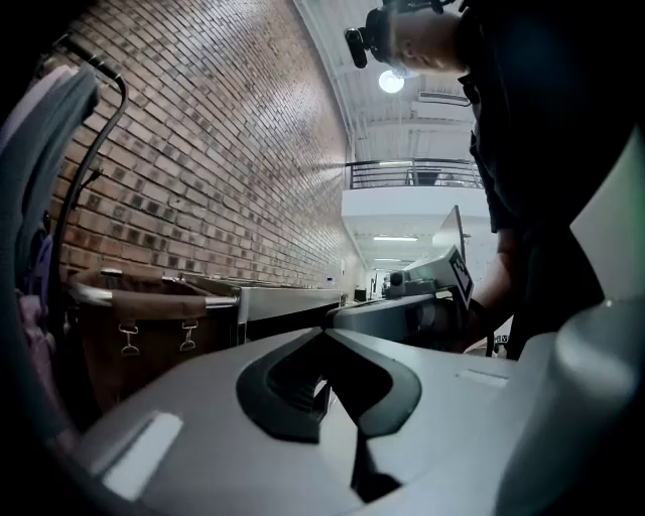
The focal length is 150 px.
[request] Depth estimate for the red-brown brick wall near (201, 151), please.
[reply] 20.7 inches.
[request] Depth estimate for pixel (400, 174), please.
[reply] 122.9 inches.
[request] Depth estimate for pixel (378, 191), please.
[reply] 116.3 inches.
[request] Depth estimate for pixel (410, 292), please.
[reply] 6.6 inches.
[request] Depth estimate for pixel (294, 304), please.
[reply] 18.8 inches.
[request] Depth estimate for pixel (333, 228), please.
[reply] 103.4 inches.
